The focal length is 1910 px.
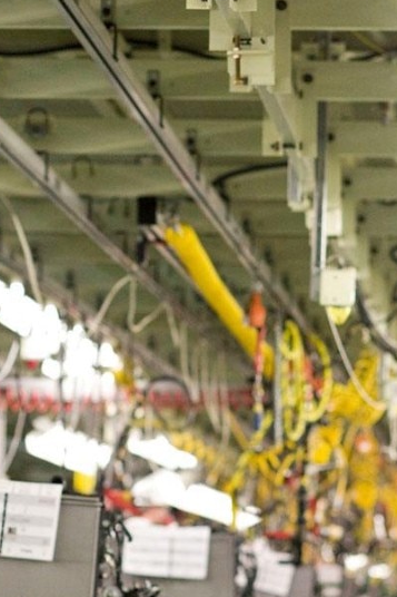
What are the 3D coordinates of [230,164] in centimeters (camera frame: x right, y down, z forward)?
(19, -80, 1155)

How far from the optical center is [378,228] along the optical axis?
479 inches

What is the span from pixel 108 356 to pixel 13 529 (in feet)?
17.8

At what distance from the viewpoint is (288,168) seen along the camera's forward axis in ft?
33.5

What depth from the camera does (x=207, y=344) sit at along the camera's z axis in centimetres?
1626

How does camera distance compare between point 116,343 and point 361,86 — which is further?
point 116,343

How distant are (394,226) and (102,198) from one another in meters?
1.89

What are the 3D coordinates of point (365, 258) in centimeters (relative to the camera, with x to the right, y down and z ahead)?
(108, -25, 1247)

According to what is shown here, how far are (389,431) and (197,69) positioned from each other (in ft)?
39.1

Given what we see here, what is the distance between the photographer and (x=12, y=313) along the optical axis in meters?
11.0

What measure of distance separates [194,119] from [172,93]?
107 cm

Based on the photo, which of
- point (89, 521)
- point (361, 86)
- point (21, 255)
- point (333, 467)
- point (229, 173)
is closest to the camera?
point (89, 521)

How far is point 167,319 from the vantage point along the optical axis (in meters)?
16.6

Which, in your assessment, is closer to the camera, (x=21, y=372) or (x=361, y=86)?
(x=361, y=86)

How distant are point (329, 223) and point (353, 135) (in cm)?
49

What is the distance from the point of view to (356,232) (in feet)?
38.8

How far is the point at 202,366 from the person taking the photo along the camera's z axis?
15931 mm

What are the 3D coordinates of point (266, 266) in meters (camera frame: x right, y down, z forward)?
(0.47, -0.22, 13.24)

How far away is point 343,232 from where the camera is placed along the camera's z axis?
11.0 m

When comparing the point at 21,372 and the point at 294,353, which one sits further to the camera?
the point at 21,372

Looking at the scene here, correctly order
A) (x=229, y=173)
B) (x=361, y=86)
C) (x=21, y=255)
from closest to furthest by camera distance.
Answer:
(x=361, y=86) < (x=229, y=173) < (x=21, y=255)

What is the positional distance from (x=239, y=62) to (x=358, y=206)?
4709 mm

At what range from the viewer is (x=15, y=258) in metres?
13.3
